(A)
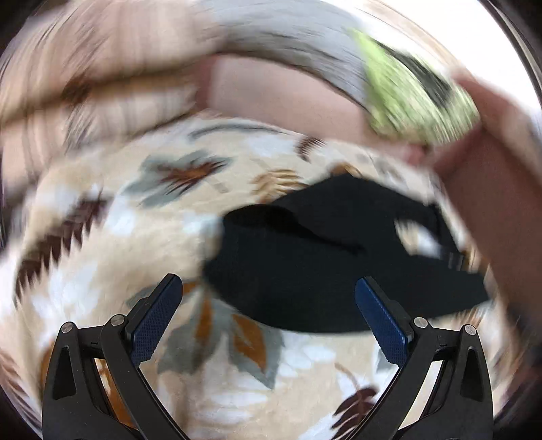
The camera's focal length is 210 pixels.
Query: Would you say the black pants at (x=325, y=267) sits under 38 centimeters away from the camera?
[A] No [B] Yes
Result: [B]
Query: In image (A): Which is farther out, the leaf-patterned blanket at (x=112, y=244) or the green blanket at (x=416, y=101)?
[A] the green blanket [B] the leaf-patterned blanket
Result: [A]
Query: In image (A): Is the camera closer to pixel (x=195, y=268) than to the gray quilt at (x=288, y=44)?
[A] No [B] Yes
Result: [B]
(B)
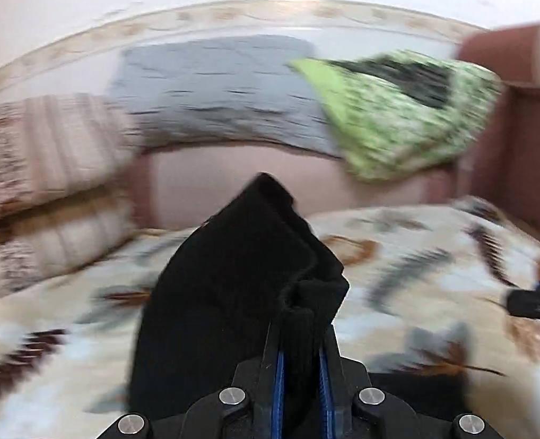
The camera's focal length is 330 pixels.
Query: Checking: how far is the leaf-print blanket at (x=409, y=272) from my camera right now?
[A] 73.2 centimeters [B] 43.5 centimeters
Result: [B]
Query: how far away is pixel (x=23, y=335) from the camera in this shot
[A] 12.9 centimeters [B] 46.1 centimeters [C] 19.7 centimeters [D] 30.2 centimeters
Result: [D]
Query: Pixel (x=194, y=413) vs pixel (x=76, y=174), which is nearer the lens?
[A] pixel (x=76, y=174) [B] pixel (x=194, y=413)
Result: [B]
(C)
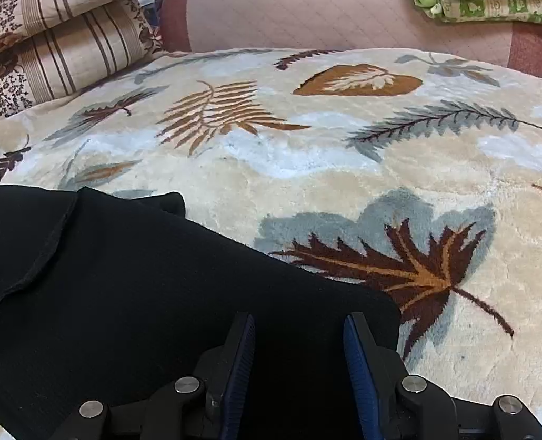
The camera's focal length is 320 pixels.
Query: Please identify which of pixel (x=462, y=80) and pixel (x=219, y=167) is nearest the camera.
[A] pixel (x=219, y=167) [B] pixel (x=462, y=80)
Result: [A]
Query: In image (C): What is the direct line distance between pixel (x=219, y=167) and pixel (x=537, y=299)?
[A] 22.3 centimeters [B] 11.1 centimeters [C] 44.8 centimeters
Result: [A]
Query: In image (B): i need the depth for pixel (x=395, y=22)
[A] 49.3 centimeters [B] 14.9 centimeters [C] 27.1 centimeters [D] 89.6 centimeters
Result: [D]
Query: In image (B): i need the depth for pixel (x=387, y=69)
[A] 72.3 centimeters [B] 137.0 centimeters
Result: [A]
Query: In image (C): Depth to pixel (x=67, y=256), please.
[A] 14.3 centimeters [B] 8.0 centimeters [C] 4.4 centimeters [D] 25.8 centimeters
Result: [A]
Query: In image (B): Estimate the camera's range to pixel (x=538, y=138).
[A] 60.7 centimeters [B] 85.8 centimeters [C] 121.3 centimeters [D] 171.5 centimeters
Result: [A]
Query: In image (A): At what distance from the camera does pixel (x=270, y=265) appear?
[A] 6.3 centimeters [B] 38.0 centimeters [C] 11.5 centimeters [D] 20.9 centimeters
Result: [D]
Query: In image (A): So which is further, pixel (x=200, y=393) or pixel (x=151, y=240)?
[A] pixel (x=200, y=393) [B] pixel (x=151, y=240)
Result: [B]
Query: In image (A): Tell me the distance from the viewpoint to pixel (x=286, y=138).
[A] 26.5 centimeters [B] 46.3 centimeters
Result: [B]
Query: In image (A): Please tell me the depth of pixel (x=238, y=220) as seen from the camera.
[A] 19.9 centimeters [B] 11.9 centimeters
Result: [A]
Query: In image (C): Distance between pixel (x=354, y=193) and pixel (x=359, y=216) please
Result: 1.9 centimeters
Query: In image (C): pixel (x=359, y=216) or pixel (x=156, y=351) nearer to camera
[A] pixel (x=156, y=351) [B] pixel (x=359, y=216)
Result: [A]
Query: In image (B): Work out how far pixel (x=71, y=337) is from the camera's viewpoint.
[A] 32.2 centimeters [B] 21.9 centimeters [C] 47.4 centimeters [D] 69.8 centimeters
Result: [A]
